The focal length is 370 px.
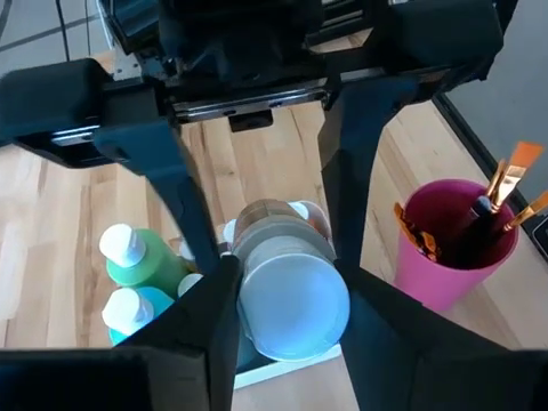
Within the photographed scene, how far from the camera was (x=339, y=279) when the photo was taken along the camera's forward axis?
3.40 inches

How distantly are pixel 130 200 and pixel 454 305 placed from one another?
410 millimetres

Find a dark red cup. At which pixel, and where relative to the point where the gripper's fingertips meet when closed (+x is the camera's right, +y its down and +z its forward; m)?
(449, 247), offset (0.143, 0.015, 0.208)

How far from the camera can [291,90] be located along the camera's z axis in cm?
15.5

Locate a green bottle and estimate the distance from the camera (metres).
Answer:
[130, 257], 0.267 metres

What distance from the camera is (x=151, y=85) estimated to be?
0.137 meters

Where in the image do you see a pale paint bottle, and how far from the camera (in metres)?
(293,308), 0.085 metres

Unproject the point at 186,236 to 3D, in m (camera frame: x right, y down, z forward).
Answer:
(-0.034, 0.012, 0.143)

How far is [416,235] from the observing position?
0.911ft

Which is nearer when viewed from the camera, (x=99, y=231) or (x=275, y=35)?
(x=275, y=35)

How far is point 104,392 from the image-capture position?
3.5 cm

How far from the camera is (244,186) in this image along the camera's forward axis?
1.579 feet

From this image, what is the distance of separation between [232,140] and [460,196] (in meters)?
0.323

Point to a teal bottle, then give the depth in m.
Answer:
[130,311], 0.235 m

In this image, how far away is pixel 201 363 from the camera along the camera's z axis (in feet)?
0.184

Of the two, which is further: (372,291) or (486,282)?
(486,282)

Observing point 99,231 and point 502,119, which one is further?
point 502,119

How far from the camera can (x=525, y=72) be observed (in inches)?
63.20

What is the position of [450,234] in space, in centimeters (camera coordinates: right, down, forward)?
(14.6, 2.4, 31.4)

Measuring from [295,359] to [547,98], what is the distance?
1851 mm

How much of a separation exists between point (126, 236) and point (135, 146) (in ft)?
0.497
